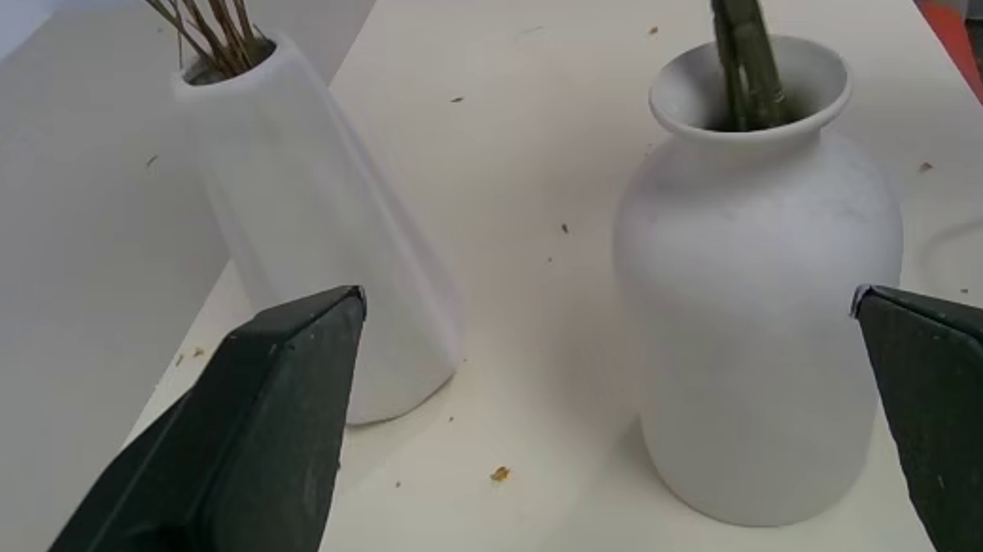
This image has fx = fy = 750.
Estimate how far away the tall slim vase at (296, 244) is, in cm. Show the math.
True span ≈ 6.1 cm
Opposite edges: (242, 280), (388, 185)
Span in the image = √((388 - 242)² + (280 - 185)²) = 174 px
Depth = focal length × true span / span in the image = 750 × 6.1 / 174 = 26.3 cm
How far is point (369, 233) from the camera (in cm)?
24.8
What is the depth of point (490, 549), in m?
0.240
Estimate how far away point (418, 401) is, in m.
0.283
